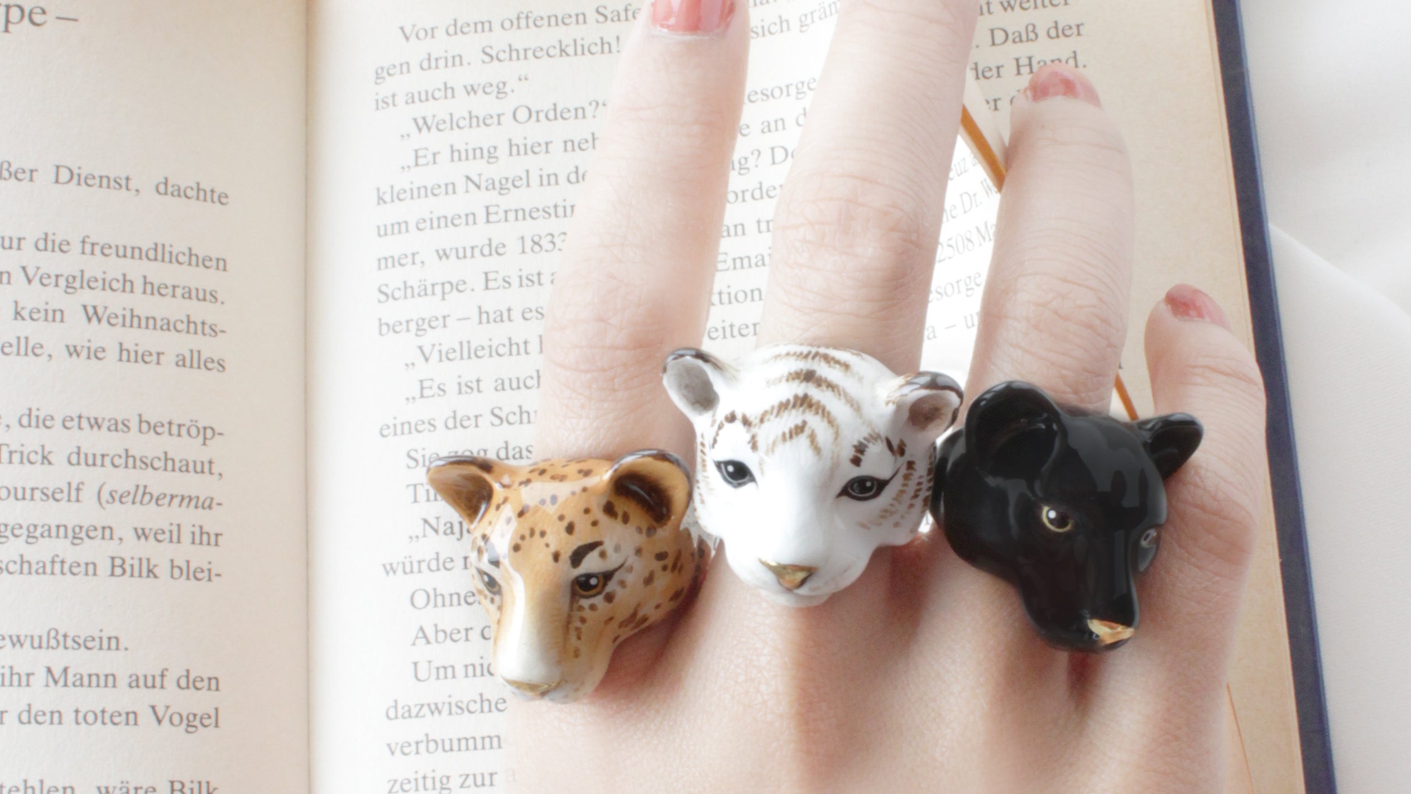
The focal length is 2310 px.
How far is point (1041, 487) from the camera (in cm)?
25.3
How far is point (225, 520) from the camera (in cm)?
33.5
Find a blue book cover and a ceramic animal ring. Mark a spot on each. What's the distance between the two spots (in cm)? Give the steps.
Blue book cover: pixel (1302, 664), depth ≈ 32.6 cm
Ceramic animal ring: pixel (807, 458), depth ≈ 25.2 cm
Gap in the image plane ≈ 7.6 cm
Depth gap = 32.6 - 25.2 = 7.4 cm
Straight-line distance = sqrt(gap in the image plane^2 + depth gap^2) = sqrt(7.6^2 + 7.4^2) = 10.6 cm
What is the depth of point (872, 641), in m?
0.28
